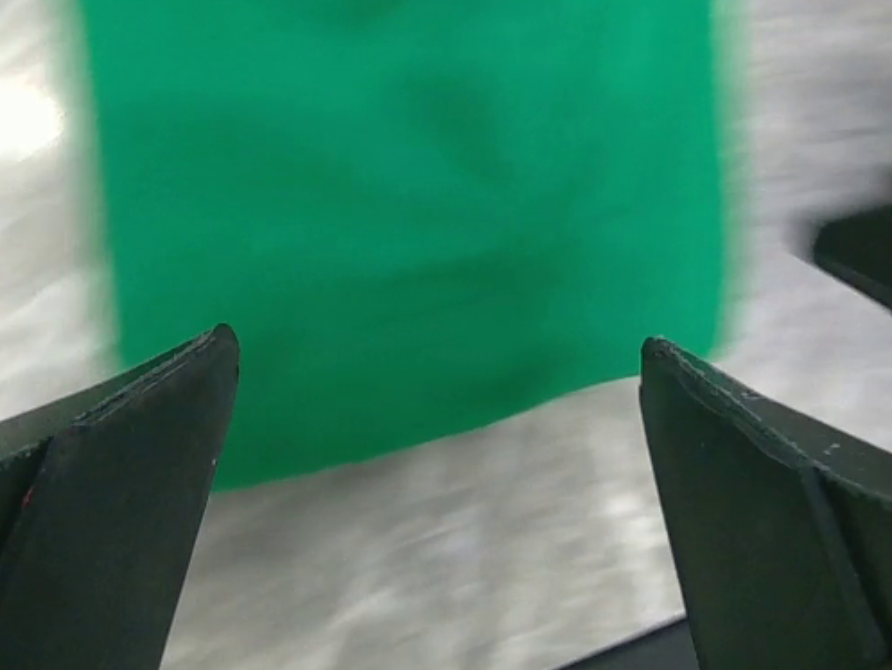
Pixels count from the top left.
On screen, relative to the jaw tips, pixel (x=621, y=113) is higher.
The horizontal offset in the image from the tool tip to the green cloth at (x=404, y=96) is 0.6 inches to the left.
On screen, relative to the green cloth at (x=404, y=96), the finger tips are lower.
